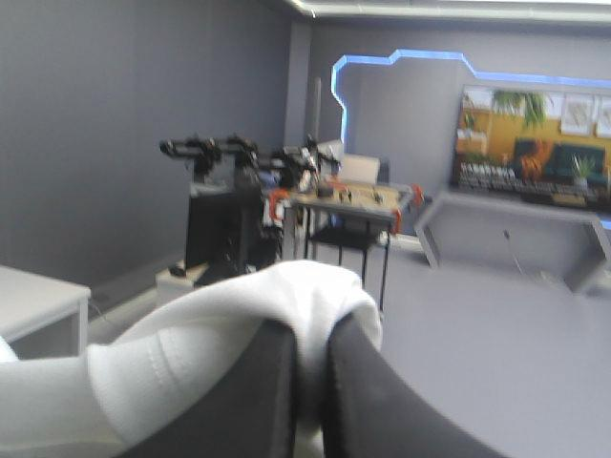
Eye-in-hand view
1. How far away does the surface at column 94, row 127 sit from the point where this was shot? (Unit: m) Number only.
2.73
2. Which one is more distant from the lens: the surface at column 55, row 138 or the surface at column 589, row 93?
surface at column 589, row 93
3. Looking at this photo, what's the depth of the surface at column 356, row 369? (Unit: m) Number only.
0.08
